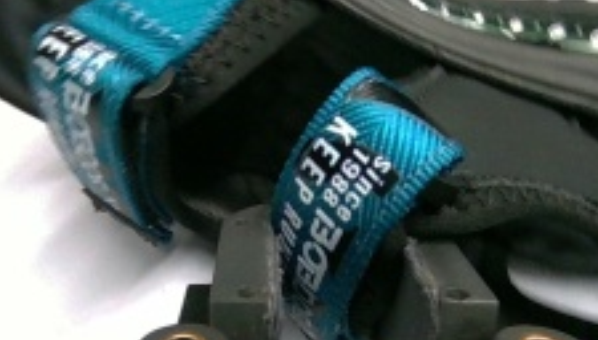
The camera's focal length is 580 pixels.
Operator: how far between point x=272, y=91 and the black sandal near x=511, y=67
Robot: roughly 51 millimeters
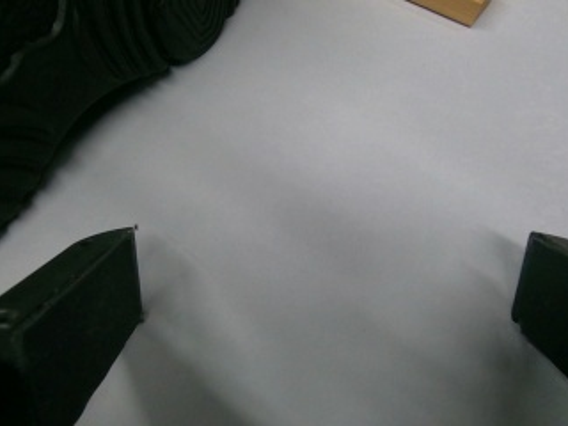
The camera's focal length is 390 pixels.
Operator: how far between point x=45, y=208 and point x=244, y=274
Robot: roughly 68 millimeters
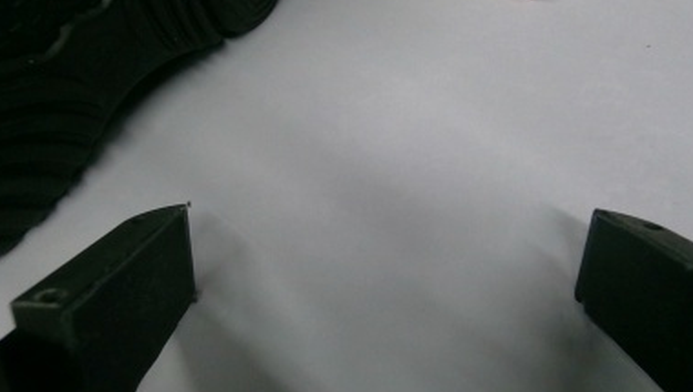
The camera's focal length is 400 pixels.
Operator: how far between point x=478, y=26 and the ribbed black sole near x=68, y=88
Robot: roughly 130 millimeters
